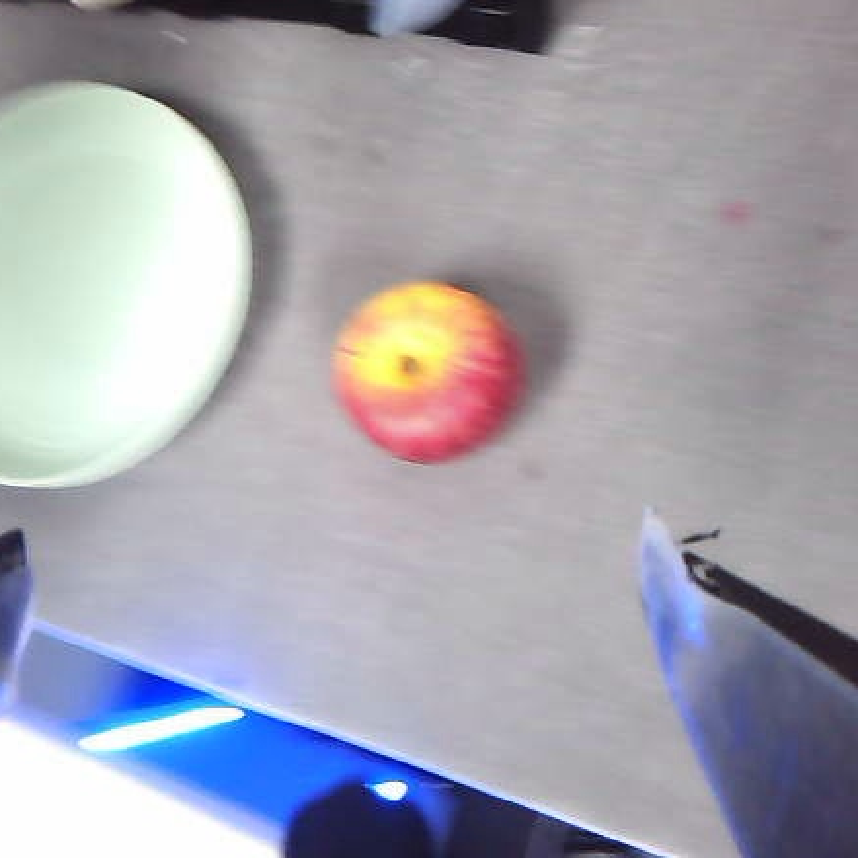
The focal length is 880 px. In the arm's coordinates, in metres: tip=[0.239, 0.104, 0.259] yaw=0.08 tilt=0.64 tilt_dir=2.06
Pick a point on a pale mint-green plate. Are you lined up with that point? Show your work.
Pale mint-green plate: at (67, 273)
Spot straight below the gripper: (509, 571)
Offset right in the picture ≈ -0.221 m
Offset up in the picture ≈ 0.149 m
Picture right, in the arm's axes = (cos(yaw), sin(yaw)) = (cos(0.08), sin(0.08)) = (0.997, 0.080)
Picture up, in the arm's axes = (-sin(yaw), cos(yaw)) = (-0.080, 0.997)
Move = offset right · picture right + offset up · picture up = -0.221 · (0.997, 0.080) + 0.149 · (-0.080, 0.997) = (-0.232, 0.131) m
Goal = tip + move = (0.239, 0.104) + (-0.232, 0.131) = (0.007, 0.235) m
Length of the move = √((-0.232)² + 0.131²) = 0.266 m
Lined up (within 0.02 m)? 0.266 ≥ 0.02, so no
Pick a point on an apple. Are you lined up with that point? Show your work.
Apple: at (428, 355)
Spot straight below the gripper: (509, 571)
Offset right in the picture ≈ -0.021 m
Offset up in the picture ≈ 0.078 m
Picture right, in the arm's axes = (cos(yaw), sin(yaw)) = (cos(0.08), sin(0.08)) = (0.997, 0.080)
Picture up, in the arm's axes = (-sin(yaw), cos(yaw)) = (-0.080, 0.997)
Move = offset right · picture right + offset up · picture up = -0.021 · (0.997, 0.080) + 0.078 · (-0.080, 0.997) = (-0.027, 0.076) m
Goal = tip + move = (0.239, 0.104) + (-0.027, 0.076) = (0.212, 0.180) m
Length of the move = √((-0.027)² + 0.076²) = 0.081 m
Lined up (within 0.02 m)? 0.081 ≥ 0.02, so no
